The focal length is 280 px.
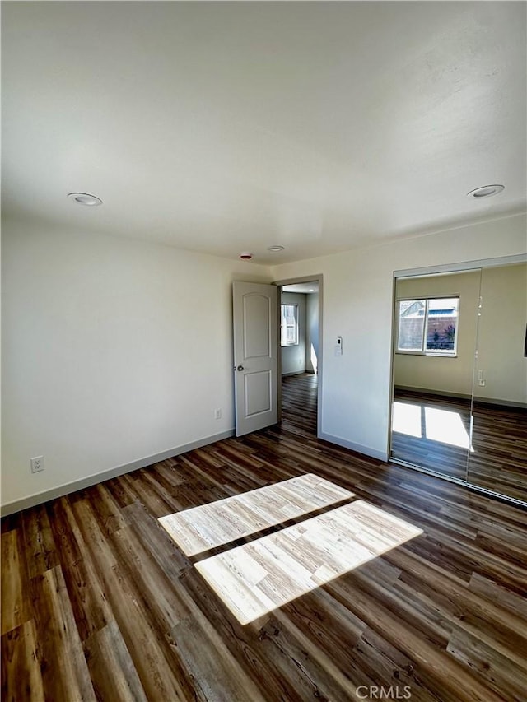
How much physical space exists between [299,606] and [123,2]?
2.52 meters

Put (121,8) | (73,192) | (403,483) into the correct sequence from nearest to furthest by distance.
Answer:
(121,8) < (73,192) < (403,483)

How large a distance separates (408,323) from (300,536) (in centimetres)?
388

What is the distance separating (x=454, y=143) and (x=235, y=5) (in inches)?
45.3

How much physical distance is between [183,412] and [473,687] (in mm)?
2958

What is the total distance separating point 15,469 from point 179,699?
2113 millimetres

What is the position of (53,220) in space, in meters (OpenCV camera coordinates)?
(-1.72, -1.07, 2.33)

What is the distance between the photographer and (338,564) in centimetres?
180

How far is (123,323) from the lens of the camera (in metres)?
2.86

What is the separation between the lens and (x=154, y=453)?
10.4 ft

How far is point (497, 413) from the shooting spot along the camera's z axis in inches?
131

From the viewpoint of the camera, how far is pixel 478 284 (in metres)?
3.47

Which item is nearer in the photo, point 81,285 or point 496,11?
point 496,11

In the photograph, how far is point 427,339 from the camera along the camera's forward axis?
14.9ft

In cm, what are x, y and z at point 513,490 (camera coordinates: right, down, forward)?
(226, 127, 257)

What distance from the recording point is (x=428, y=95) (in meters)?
1.07

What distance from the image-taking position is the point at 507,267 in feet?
8.52

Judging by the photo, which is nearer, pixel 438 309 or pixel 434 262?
pixel 434 262

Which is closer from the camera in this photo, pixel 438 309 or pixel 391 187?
pixel 391 187

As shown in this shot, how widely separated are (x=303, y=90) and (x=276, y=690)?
2393 mm

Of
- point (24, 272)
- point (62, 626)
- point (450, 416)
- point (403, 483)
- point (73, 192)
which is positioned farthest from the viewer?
point (450, 416)

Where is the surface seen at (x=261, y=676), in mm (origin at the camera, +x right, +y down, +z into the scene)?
(-9, 1428, 1247)

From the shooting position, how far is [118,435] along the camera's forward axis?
290cm
